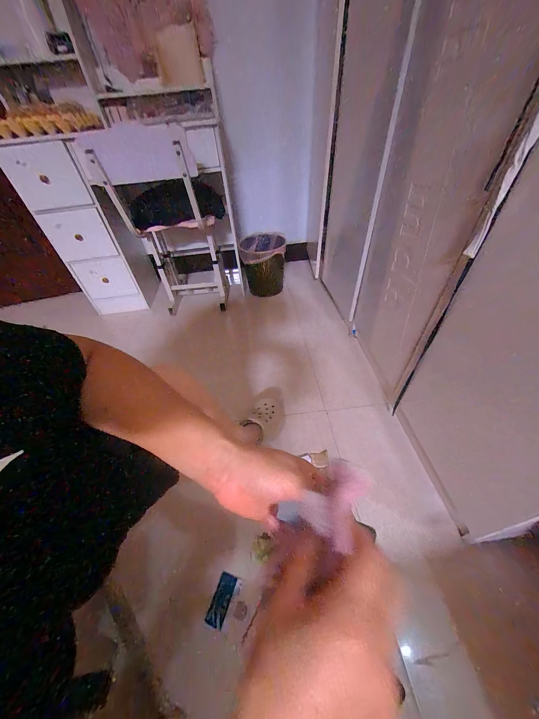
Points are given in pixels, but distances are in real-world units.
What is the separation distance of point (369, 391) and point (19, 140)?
55.73 inches

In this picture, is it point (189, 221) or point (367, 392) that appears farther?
point (189, 221)

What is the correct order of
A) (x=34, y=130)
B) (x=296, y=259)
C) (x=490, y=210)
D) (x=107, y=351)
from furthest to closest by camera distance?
(x=296, y=259) → (x=34, y=130) → (x=490, y=210) → (x=107, y=351)

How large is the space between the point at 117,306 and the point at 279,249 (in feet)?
2.87

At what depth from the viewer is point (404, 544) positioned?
0.62 meters

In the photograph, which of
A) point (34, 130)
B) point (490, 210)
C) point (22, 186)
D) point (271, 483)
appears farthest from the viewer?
point (22, 186)

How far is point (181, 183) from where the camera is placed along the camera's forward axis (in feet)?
2.80

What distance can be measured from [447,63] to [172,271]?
1.29m

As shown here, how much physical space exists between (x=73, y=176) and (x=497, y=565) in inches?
63.87

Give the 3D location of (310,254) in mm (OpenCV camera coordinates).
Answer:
(256, -656, 1568)

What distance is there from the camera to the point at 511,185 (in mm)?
359

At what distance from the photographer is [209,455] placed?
22.1 centimetres

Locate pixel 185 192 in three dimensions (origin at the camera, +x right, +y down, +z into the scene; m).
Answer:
(-0.298, -0.595, 0.894)

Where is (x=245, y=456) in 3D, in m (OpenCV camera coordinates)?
(-0.021, 0.085, 0.221)

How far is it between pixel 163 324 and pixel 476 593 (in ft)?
4.78

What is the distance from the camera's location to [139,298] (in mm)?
1304

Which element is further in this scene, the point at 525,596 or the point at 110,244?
the point at 110,244

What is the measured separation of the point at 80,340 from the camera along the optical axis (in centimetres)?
28.2

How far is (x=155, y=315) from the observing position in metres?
1.36

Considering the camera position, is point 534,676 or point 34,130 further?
point 34,130

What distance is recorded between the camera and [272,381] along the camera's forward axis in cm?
96.0

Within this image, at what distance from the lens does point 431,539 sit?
23.86 inches

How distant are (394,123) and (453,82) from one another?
156 millimetres
